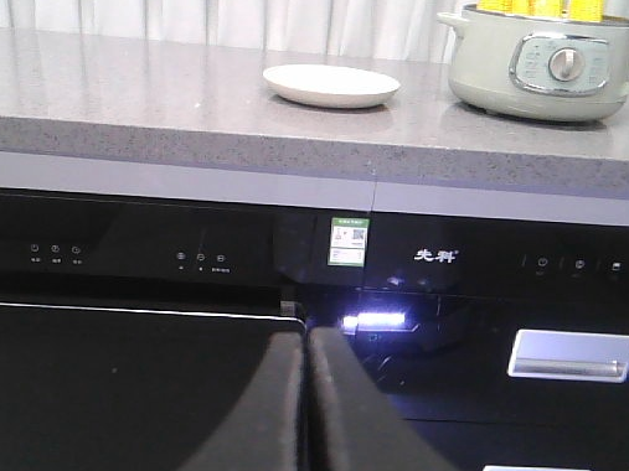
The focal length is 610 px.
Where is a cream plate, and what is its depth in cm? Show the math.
Pixel: (340, 94)
Endpoints: (267, 81), (393, 91)
Apparent size = √((393 - 267)² + (91 - 81)²) = 126 px
True size ≈ 17.3 cm
Depth = focal length · true size / apparent size = 610 · 17.3 / 126 = 83.8 cm
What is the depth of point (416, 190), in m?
0.730
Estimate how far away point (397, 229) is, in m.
0.755
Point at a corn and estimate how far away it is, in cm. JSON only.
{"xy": [586, 1], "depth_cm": 88.5}
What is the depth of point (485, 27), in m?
0.820
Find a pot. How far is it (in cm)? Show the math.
Pixel: (531, 67)
Endpoints: (542, 119), (550, 19)
Apparent size = √((550 - 542)² + (119 - 19)²) = 100 px
True size ≈ 12.6 cm
Depth = focal length · true size / apparent size = 610 · 12.6 / 100 = 76.9 cm
